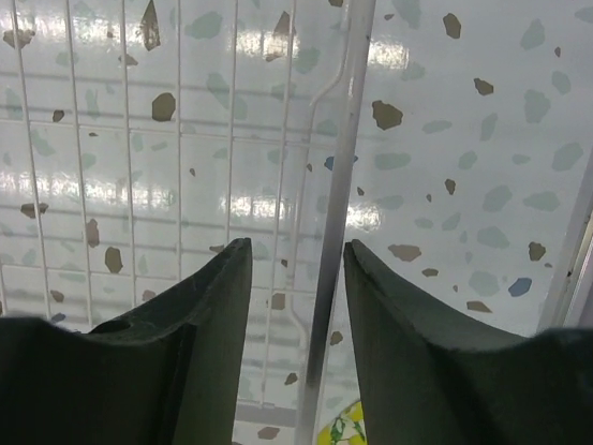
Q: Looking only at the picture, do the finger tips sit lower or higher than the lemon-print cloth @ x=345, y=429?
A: higher
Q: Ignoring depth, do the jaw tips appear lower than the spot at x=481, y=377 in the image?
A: no
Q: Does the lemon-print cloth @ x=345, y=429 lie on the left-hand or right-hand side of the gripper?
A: right
